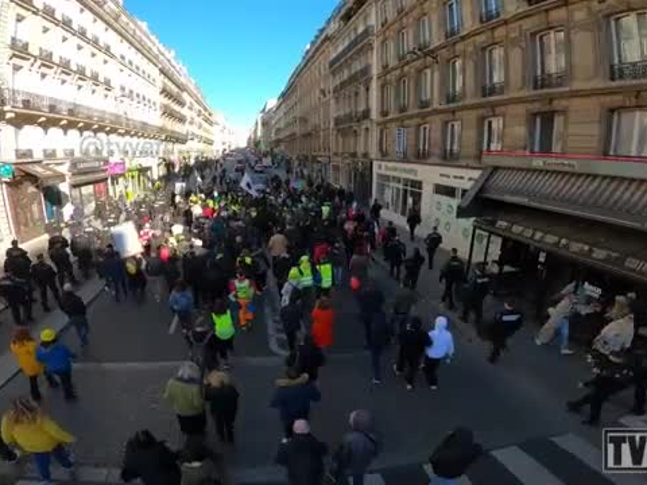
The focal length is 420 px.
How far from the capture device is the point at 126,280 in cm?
1229

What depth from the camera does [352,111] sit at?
3267cm

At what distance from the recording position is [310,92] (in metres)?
52.2

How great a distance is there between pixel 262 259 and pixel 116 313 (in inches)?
187

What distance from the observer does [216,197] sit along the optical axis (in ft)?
81.9

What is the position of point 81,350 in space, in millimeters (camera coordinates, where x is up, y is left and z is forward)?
(-2354, 5258, 8795)

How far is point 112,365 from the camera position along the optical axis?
322 inches

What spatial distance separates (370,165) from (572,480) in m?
24.9

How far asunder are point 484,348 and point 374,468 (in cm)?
462

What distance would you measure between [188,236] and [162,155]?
4034 cm

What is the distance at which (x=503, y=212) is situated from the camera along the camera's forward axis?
40.0 ft

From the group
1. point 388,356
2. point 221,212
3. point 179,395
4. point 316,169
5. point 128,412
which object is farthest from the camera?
point 316,169

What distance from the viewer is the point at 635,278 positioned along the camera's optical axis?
769 cm

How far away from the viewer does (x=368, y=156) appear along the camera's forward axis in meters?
29.4

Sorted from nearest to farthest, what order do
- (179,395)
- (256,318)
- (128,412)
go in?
(179,395), (128,412), (256,318)

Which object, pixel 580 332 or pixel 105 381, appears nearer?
pixel 105 381

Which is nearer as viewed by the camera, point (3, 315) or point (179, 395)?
point (179, 395)

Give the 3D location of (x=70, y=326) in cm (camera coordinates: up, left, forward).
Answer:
(-210, 631, 1009)

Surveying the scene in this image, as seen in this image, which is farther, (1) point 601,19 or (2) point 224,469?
(1) point 601,19

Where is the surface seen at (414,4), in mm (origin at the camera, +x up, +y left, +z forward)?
(11100, -4173, 20225)

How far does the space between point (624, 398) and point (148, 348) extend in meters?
8.92

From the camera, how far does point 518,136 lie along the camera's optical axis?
14130 millimetres

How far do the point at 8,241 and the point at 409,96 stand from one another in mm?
20993
